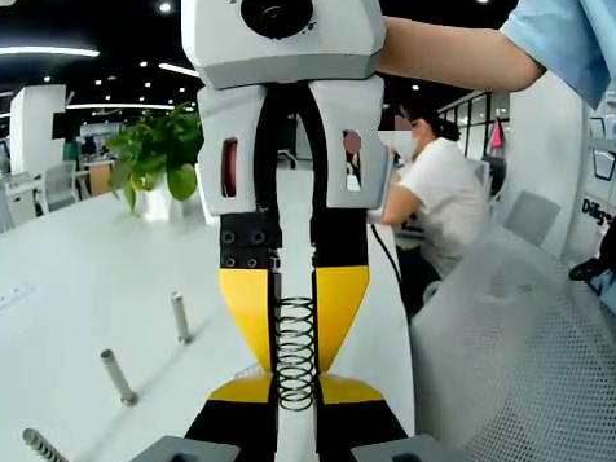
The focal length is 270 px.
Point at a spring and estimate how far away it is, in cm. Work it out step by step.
Location: (297, 343)
Endpoints: (276, 353), (315, 353)
Size in pixels = 315 − 276 = 39 px
Physical size ≈ 1.6 cm
Depth = focal length × physical size ÷ size in pixels = 270 × 1.6 ÷ 39 = 11.1 cm
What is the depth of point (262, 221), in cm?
10.6
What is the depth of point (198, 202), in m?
0.84
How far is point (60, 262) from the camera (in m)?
0.41
